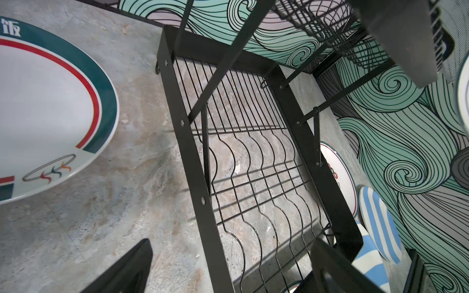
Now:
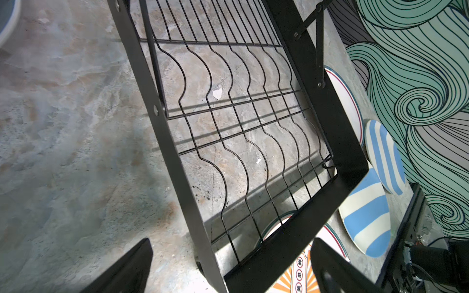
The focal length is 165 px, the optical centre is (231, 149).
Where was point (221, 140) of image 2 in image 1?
[241, 213]
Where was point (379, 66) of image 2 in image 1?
[367, 137]
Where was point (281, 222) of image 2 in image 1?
[289, 292]
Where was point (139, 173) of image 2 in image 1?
[176, 242]
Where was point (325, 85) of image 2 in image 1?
[322, 164]
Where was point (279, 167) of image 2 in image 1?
[285, 234]
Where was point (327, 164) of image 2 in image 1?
[326, 232]
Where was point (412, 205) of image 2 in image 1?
[412, 274]
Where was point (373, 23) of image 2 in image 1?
[358, 104]
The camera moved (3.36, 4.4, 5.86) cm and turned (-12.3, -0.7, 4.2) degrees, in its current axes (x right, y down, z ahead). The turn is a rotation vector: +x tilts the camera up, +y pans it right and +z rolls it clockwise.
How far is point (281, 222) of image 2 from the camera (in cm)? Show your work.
In image 1: (289, 292)
Lens distortion: small, but non-square pixels can throw off triangulation
Depth ≈ 22.3 cm
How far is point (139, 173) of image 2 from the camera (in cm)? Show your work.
In image 1: (176, 242)
Lens distortion: small, but non-square pixels can throw off triangulation
Depth ≈ 16.5 cm
